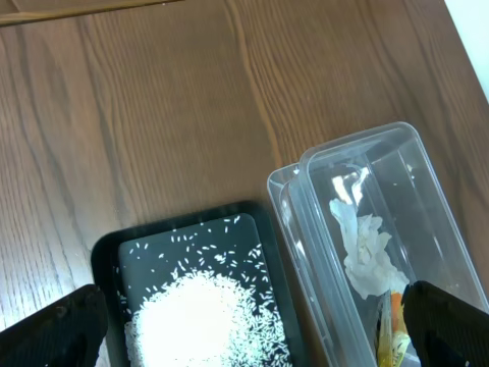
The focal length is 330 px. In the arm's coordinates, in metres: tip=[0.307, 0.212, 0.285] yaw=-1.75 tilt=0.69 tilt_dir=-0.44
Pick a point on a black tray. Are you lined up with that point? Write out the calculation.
Black tray: at (109, 270)
Spot straight below the gripper: (198, 265)
Gap right in the image ≈ -0.095 m
Gap up in the image ≈ -0.006 m
Image right, in the arm's axes = (cos(yaw), sin(yaw)) = (cos(-1.75), sin(-1.75)) = (-0.178, -0.984)
Image up, in the arm's axes = (-sin(yaw), cos(yaw)) = (0.984, -0.178)
Move = gap right × image right + gap up × image up = -0.095 × (-0.178, -0.984) + (-0.006) × (0.984, -0.178) = (0.011, 0.095) m
Target = tip + move = (0.307, 0.212) + (0.011, 0.095) = (0.318, 0.307) m
Length of the move = √(0.011² + 0.095²) = 0.096 m
Lined up (within 0.02 m)? 0.096 ≥ 0.02, so no
